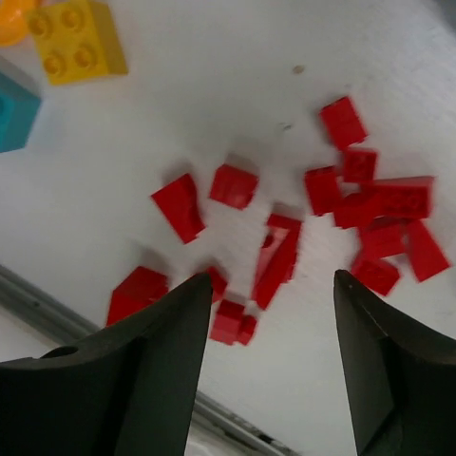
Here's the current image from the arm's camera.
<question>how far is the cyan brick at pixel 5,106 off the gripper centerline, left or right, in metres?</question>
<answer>0.131 metres to the left</answer>
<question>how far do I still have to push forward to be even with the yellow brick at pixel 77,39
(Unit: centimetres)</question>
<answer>~9.0 centimetres</answer>
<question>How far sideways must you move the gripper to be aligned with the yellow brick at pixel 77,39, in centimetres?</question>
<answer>8.7 centimetres to the left</answer>
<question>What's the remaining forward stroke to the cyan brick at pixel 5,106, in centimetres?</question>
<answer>~8.2 centimetres</answer>
